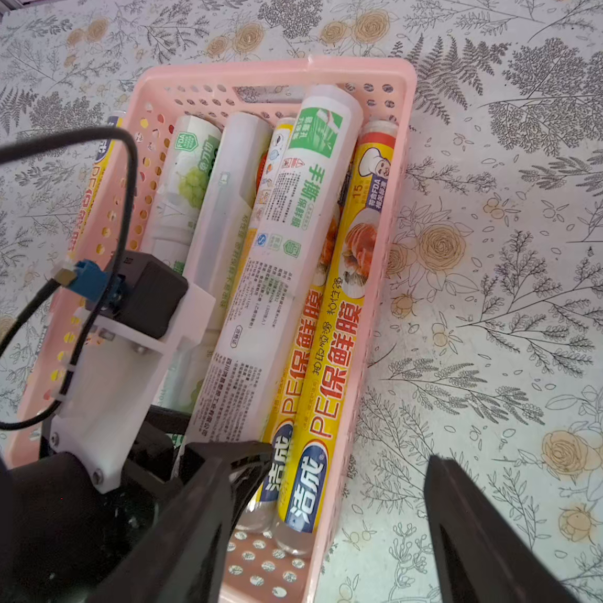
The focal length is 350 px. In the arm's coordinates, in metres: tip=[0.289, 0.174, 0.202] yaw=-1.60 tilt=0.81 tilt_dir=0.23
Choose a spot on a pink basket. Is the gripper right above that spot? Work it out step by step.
Pink basket: pixel (203, 88)
Going straight down, the gripper lands at: (392, 433)
Error right in the picture ≈ -0.151 m
Error up in the picture ≈ 0.277 m
Picture right, in the arm's axes = (cos(yaw), sin(yaw)) = (cos(-1.60), sin(-1.60)) = (-0.029, -1.000)
Picture up, in the arm's axes = (-sin(yaw), cos(yaw)) = (1.000, -0.029)
Move = error right * picture right + error up * picture up = -0.151 * (-0.029, -1.000) + 0.277 * (1.000, -0.029) = (0.281, 0.143) m
Target = tip + move = (0.289, 0.174) + (0.281, 0.143) = (0.570, 0.317) m
Length of the move = sqrt(0.281^2 + 0.143^2) = 0.315 m
Lined up (within 0.02 m)? 0.315 >= 0.02, so no
